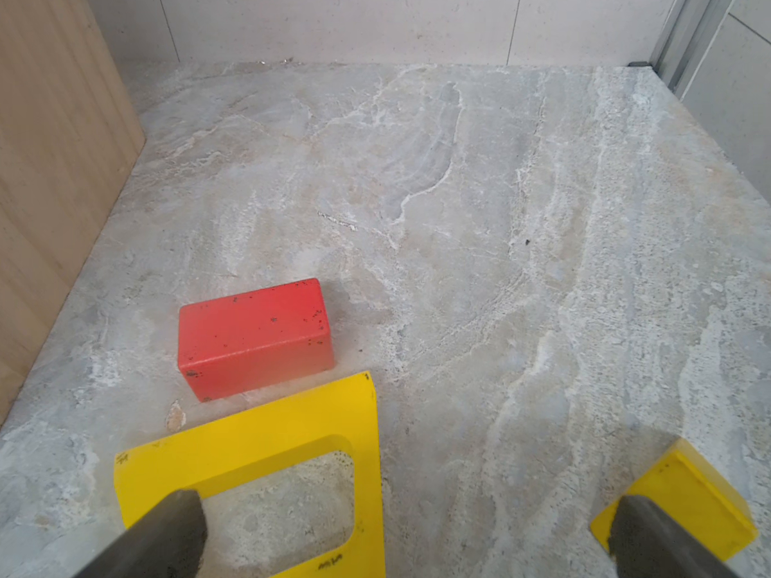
Straight-line range from the fingertips to the red block near [254, 340]: 10.2 cm.
The fingertips would draw even with the small yellow block near [687, 487] after a forward move of 3.8 cm.
To reach the small yellow block near [687, 487], the hand has to go right.
